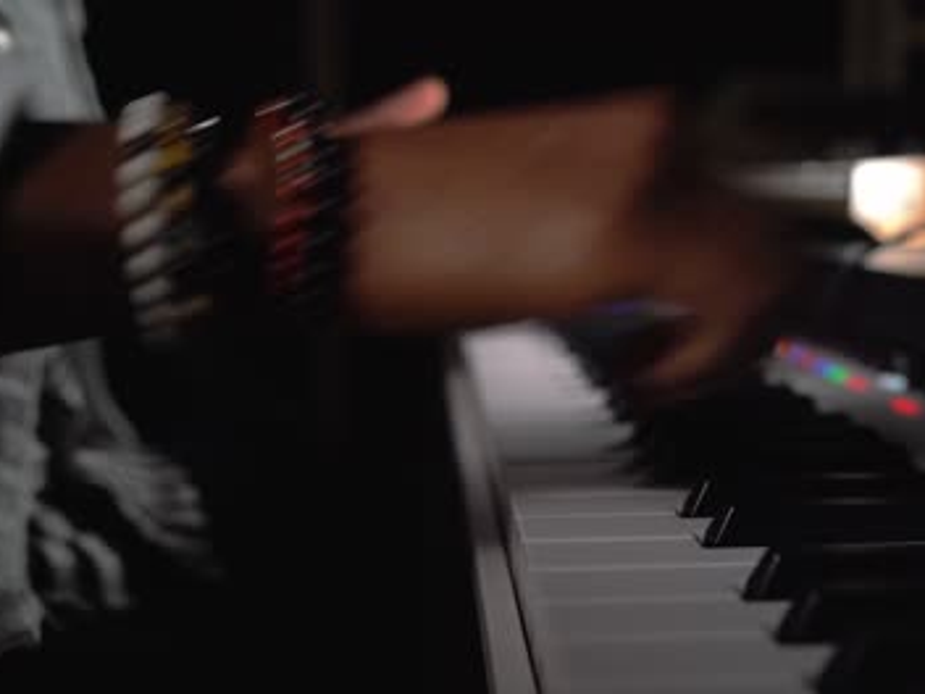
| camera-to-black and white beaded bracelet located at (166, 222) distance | 45 cm. |
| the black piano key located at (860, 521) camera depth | 49 cm. |
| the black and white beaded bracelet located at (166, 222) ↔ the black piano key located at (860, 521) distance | 20 cm. |
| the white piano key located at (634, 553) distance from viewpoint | 48 cm. |
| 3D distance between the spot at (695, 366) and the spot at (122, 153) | 17 cm. |
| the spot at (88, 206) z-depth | 45 cm. |
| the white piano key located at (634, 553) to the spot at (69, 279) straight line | 16 cm. |
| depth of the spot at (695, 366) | 51 cm. |
